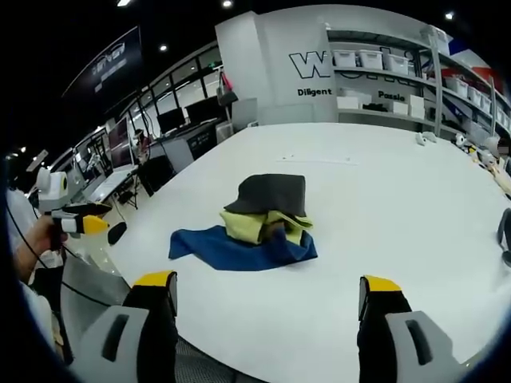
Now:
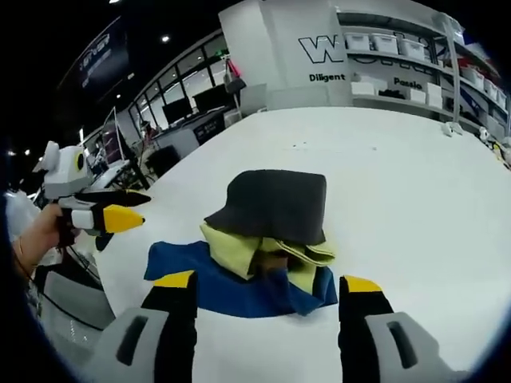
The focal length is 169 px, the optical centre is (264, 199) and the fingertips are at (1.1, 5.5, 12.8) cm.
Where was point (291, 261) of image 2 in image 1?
[286, 225]
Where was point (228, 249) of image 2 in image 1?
[243, 224]
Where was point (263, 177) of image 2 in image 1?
[267, 177]
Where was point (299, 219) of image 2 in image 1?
[289, 200]
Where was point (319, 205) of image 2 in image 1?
[301, 192]
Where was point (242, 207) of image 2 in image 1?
[252, 196]
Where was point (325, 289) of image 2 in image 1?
[308, 244]
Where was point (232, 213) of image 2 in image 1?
[245, 201]
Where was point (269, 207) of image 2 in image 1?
[272, 194]
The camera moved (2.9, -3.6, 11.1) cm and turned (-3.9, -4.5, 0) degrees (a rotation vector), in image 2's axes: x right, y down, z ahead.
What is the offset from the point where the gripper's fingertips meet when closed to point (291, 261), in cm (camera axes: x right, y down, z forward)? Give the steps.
Same point in image 1: (286, 225)
Lens distortion: too large to triangulate
Estimated depth ~ 16.0 cm
Right of the camera ~ 2.7 cm
Down from the camera ~ 6.2 cm
Offset = (right, down, depth) - fingertips = (2.7, 6.2, 16.0) - (1.1, 5.5, 12.8) = (1.6, 0.7, 3.2) cm
Is that point where the fingertips would close? no
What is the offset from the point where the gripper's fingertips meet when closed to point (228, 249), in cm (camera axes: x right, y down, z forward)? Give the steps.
Same point in image 1: (243, 224)
Lens distortion: small
Corrected for the turn = (243, 224) rotated by (3.9, 4.5, 0) degrees = (256, 212)
Shift in y = 212 - 249 = -37 px
Pixels from centre = 212 - 199 = 13 px
Depth = (focal length * move down - pixels from centre * move ahead) / shift = (169 * (-3.6) - 13 * 11.1) / (-37) = (-608.4 - 144.3) / (-37) = -752.7 / (-37) = 20.3 cm
Right of the camera ~ -4.6 cm
Down from the camera ~ 6.3 cm
Offset = (right, down, depth) - fingertips = (-4.6, 6.3, 20.3) - (1.1, 5.5, 12.8) = (-5.7, 0.8, 7.5) cm
Is that point where the fingertips would close? no
